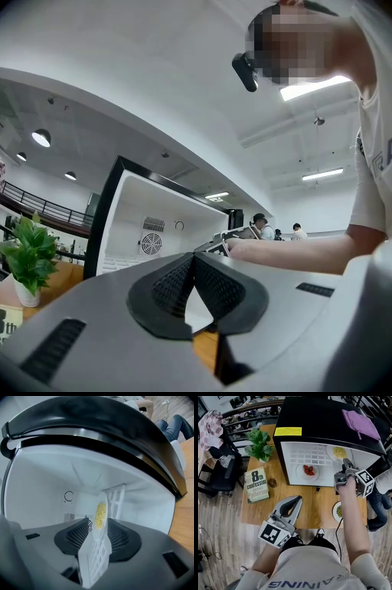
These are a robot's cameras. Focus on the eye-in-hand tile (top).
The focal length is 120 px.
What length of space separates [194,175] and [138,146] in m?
1.830

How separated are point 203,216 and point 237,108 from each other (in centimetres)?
256.3

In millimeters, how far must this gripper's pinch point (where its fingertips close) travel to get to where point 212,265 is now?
30

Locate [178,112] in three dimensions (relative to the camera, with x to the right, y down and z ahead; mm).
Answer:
(-253, -1206, 1435)

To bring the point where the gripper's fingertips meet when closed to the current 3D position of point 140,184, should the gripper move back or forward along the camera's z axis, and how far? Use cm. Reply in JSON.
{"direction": "forward", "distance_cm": 11.8}

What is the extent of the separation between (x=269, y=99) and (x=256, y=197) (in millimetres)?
2297

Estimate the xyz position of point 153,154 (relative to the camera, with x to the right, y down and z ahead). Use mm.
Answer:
(-1106, -1094, 2814)

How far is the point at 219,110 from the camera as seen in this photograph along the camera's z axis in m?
2.067

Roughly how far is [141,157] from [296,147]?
13.494ft

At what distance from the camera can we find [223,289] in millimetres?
66

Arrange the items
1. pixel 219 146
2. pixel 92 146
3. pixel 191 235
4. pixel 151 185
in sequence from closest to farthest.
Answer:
pixel 151 185 < pixel 191 235 < pixel 219 146 < pixel 92 146

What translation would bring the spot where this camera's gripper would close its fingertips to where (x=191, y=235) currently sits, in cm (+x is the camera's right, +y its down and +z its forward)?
(-2.4, 12.3, 39.1)

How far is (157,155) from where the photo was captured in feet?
9.419

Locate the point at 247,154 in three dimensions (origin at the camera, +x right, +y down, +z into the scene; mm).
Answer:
(1354, -1093, 2792)

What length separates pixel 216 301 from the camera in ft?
0.226

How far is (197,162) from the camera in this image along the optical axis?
166.8cm

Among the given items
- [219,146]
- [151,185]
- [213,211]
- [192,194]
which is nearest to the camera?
[151,185]

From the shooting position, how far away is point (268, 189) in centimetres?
376.3

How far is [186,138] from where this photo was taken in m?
1.466

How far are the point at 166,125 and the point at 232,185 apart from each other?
1.633 m

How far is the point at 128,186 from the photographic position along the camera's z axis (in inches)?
9.09

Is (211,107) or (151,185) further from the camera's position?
(211,107)

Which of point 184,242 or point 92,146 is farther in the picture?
point 92,146

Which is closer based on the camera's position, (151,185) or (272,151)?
(151,185)

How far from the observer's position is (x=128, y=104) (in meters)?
0.943

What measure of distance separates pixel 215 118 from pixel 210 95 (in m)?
0.463

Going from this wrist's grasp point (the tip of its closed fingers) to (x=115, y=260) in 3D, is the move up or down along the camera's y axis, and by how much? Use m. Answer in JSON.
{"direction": "down", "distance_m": 0.117}
